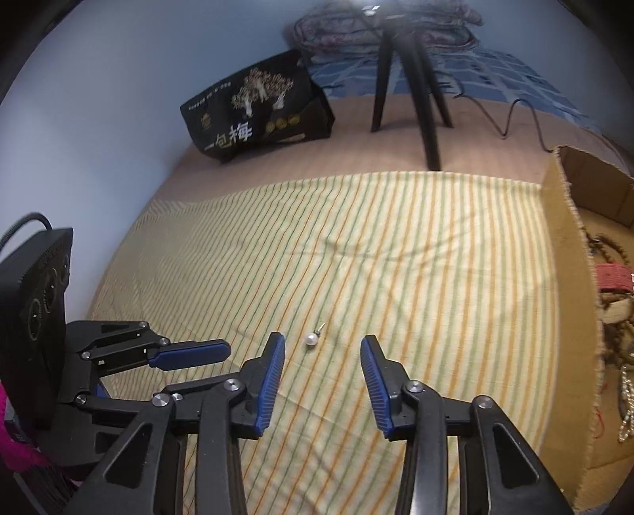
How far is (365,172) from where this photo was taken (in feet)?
0.819

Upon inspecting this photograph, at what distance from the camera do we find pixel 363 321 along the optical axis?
0.165 metres

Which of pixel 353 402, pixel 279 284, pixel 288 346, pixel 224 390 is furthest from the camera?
pixel 279 284

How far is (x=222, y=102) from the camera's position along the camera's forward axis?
28.7cm

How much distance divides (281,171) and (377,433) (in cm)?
30.7

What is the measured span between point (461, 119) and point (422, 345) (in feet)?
1.093

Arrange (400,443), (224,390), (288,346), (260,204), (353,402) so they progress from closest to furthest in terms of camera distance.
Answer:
(224,390), (400,443), (353,402), (288,346), (260,204)

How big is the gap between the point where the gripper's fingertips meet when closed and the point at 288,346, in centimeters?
5.2

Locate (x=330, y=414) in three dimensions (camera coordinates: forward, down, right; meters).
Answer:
(0.140, 0.090, 0.008)

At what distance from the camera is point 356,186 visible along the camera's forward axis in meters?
0.235

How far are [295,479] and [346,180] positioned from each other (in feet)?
0.889

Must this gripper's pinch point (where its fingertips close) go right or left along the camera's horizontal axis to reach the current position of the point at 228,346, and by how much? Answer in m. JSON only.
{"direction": "left", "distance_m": 0.065}

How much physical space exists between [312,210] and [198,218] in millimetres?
178

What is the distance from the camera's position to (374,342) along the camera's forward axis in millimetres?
111

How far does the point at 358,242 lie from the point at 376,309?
63 millimetres

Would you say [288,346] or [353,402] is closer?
[353,402]

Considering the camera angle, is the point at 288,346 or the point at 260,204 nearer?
the point at 288,346

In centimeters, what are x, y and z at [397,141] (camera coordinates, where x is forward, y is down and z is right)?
(27.0, -17.4, 10.2)

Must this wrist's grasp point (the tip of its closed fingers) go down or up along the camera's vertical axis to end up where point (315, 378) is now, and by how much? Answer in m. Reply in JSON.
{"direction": "down", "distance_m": 0.034}

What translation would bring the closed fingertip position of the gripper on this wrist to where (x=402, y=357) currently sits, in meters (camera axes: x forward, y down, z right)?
(0.014, 0.016, 0.052)

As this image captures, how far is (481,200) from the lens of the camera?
181 millimetres

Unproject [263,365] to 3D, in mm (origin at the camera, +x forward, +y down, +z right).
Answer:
(91, 36, -22)

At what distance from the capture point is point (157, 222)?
1.168 feet

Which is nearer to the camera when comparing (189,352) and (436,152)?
(189,352)

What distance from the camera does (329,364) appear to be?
15.8 cm

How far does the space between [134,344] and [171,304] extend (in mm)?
128

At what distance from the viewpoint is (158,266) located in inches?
11.35
